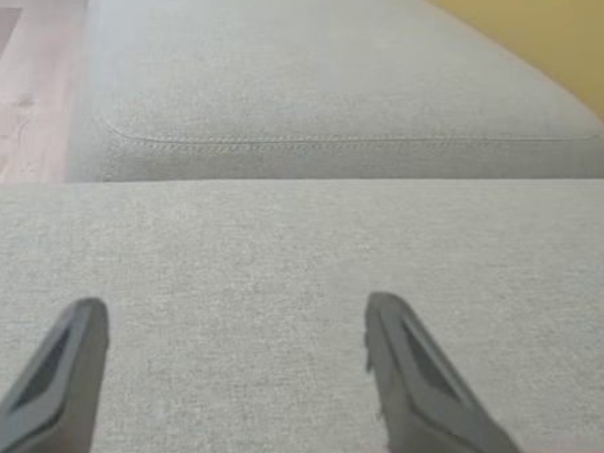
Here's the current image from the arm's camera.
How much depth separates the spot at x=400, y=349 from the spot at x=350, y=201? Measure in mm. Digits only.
331
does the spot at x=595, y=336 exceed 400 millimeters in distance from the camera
no
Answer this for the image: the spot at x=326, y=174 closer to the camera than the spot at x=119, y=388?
no
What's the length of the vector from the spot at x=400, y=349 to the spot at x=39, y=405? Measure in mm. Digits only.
50
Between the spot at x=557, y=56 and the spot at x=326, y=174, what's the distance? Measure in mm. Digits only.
429
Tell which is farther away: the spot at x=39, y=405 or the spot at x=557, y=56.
spot at x=557, y=56
